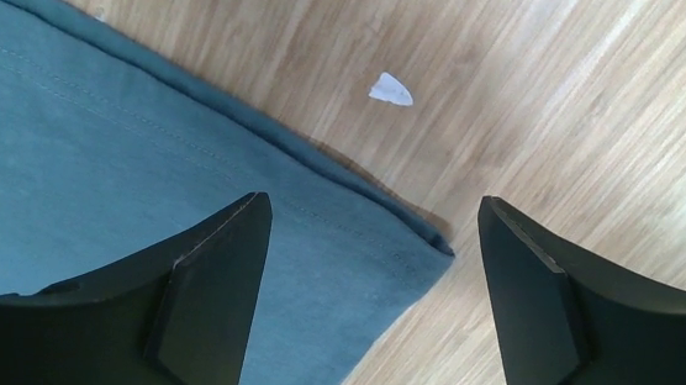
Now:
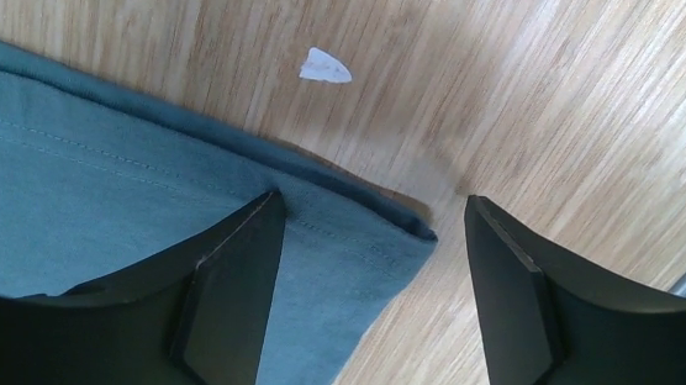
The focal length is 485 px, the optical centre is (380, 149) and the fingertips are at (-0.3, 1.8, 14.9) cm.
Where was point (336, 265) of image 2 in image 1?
[359, 268]
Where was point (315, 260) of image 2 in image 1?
[342, 260]
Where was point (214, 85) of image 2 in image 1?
[294, 94]
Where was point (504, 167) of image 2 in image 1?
[532, 199]
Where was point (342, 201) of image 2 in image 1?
[375, 208]
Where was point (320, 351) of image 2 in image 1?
[332, 352]
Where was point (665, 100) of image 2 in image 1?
[682, 157]
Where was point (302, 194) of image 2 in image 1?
[341, 200]
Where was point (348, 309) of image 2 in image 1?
[365, 313]
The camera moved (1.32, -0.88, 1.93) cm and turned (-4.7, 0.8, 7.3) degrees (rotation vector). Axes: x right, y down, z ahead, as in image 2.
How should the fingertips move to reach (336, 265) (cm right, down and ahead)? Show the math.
In image 1: (359, 268)
Lens distortion: small
Corrected for the turn = (359, 268) rotated by (4.7, -0.8, -7.3) degrees = (365, 229)
Shift in y = 229 - 265 = -36 px
Pixels from centre = 229 - 149 = 80 px
Depth = (focal length * move down - pixels from centre * move ahead) / shift = (485 * (-0.88) - 80 * 1.93) / (-36) = (-426.8 - 154.4) / (-36) = -581.2 / (-36) = 16.1 cm
Right of the camera = (x - centre x) * depth / focal length = (336 - 380) * 16.1 / 485 = -1.5 cm
Down from the camera = (y - centre y) * depth / focal length = (265 - 149) * 16.1 / 485 = 3.9 cm
Offset = (right, down, depth) - fingertips = (-1.5, 3.9, 16.1) - (-0.3, 1.8, 14.9) = (-1.2, 2.1, 1.2) cm
Is that point where the fingertips would close? no
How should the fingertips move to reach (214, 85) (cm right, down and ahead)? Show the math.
In image 1: (294, 94)
Lens distortion: small
Corrected for the turn = (294, 94) rotated by (4.7, -0.8, -7.3) degrees = (277, 65)
Shift in x = 277 - 214 = 63 px
Pixels from centre = 277 - 380 = -103 px
Depth = (focal length * move right - pixels from centre * move ahead) / shift = (485 * 1.32 - (-103) * 1.93) / 63 = (640.2 - (-198.79)) / 63 = 838.99 / 63 = 13.3 cm
Right of the camera = (x - centre x) * depth / focal length = (214 - 380) * 13.3 / 485 = -4.6 cm
Down from the camera = (y - centre y) * depth / focal length = (85 - 149) * 13.3 / 485 = -1.8 cm
Offset = (right, down, depth) - fingertips = (-4.6, -1.8, 13.3) - (-0.3, 1.8, 14.9) = (-4.3, -3.6, -1.6) cm
Is that point where the fingertips would close? no
